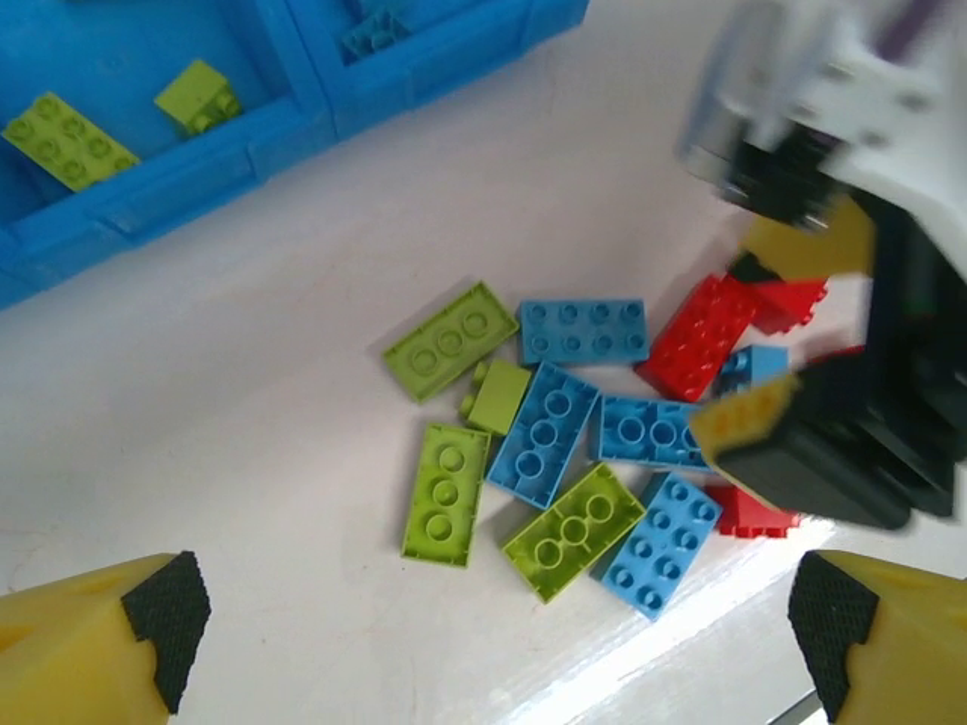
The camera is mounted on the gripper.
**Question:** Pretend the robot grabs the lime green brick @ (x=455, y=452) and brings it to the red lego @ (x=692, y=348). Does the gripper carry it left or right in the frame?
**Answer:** Right

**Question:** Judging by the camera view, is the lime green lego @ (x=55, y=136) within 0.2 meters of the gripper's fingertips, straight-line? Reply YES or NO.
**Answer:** NO

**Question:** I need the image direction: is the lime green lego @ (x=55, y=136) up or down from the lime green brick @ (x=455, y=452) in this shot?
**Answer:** Up

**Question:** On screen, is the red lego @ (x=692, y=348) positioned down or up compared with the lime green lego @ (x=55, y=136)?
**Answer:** Down

